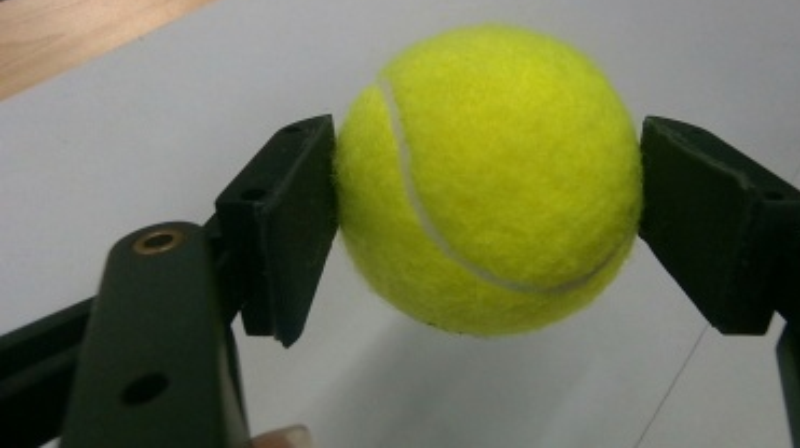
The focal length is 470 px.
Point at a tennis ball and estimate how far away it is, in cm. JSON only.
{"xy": [488, 179], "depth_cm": 8.9}
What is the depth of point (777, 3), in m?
0.32
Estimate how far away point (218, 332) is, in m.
0.06
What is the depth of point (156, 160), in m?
0.21
